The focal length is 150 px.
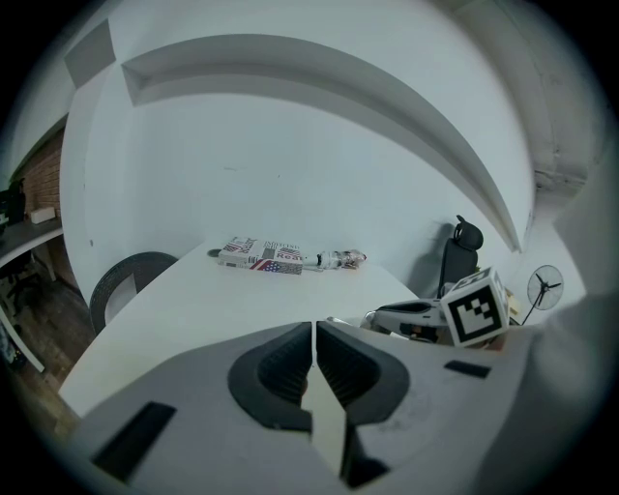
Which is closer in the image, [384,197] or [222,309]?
[222,309]

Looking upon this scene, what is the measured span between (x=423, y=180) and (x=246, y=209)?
2.698ft

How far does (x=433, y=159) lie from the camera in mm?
551

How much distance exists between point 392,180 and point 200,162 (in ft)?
2.52

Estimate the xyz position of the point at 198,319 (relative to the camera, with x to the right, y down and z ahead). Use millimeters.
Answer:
(-201, 130, 209)

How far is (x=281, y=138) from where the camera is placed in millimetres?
439

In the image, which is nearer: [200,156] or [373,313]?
[373,313]

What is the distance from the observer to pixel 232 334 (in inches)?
8.11

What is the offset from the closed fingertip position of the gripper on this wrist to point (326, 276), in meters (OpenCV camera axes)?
(0.044, 0.044, 0.362)

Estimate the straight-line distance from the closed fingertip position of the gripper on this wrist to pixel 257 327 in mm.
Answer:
187

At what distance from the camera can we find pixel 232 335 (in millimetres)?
204

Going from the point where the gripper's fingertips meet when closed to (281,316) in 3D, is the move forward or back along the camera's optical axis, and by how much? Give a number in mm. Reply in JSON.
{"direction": "forward", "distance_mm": 166}

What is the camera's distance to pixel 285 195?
0.51 metres

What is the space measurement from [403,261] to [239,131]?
0.97 m

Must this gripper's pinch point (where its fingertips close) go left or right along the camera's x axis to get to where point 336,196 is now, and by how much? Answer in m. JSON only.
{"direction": "right", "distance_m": 0.091}

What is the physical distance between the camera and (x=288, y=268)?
1.424ft

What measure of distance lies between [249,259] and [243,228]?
0.18 meters

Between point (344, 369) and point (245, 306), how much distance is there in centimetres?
26.1

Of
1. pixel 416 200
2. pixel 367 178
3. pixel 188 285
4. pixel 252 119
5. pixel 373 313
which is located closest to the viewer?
pixel 373 313

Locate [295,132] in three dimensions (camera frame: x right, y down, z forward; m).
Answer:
(-0.054, -0.408, 0.438)

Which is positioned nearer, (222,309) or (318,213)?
(222,309)

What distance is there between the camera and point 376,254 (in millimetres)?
677

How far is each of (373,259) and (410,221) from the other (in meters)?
0.27

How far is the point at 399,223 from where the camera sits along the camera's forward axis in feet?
2.10

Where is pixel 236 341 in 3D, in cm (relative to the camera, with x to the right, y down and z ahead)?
(-4.2, 5.4, 7.0)

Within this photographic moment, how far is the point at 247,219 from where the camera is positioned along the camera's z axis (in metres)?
0.52

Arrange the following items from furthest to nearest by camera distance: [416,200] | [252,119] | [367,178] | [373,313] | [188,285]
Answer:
1. [416,200]
2. [367,178]
3. [252,119]
4. [188,285]
5. [373,313]
